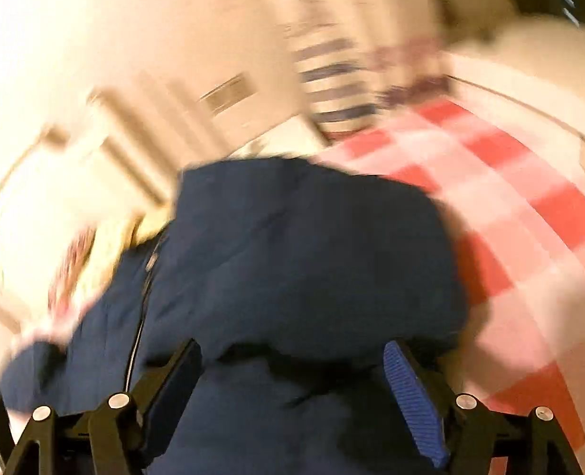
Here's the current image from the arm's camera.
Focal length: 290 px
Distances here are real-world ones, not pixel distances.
> How far is the point at (352, 371) located from the point at (121, 326)? Roughly is fine. Use a full sentence.
As the crow flies, the point at (352, 371) to the point at (121, 326) is 31 cm.
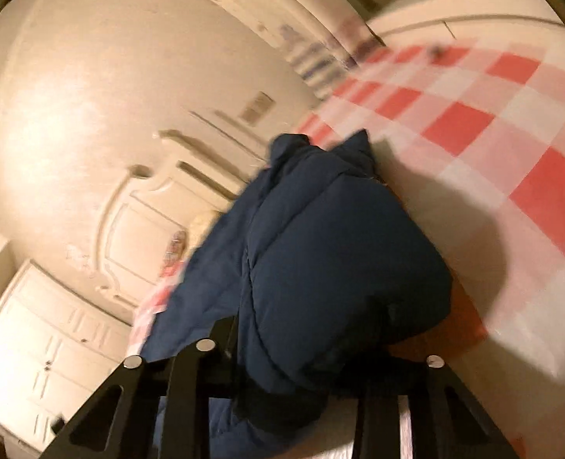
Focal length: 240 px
> How far is the point at (258, 48) located from the point at (85, 127)? Roughly is fine. Use a full sentence.
As the crow flies, the point at (258, 48) to the point at (85, 127) is 107 cm.
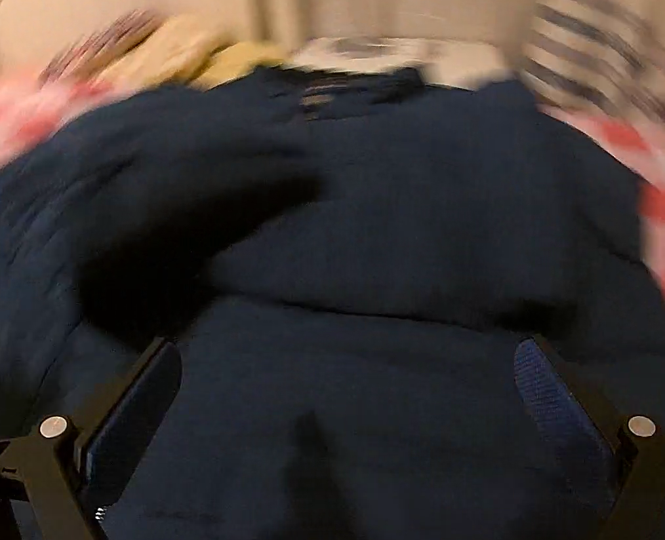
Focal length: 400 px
> How far is the point at (182, 191) located from the point at (86, 344)? Roughly is fine. Use a full sentence.
As the crow flies, the point at (182, 191) to the point at (86, 344) is 10 cm.
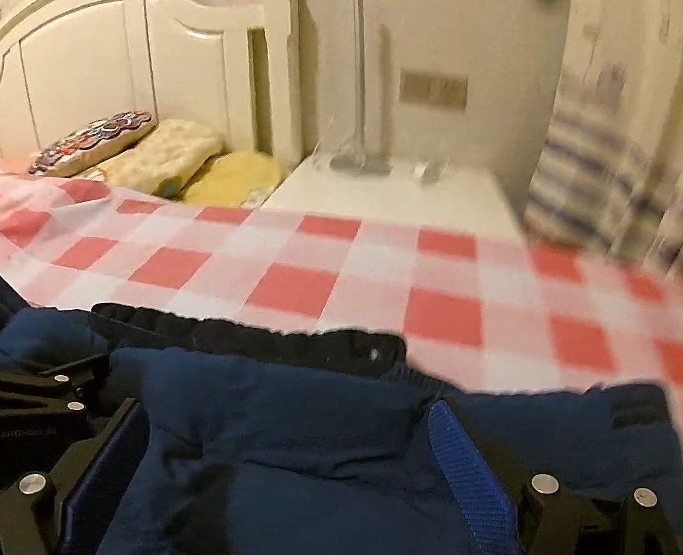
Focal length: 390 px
> How far is the point at (592, 287) located from the point at (446, 448)? Roughly is fine. Use a full sentence.
As the crow flies, the point at (592, 287) to the point at (446, 448) is 30 cm.
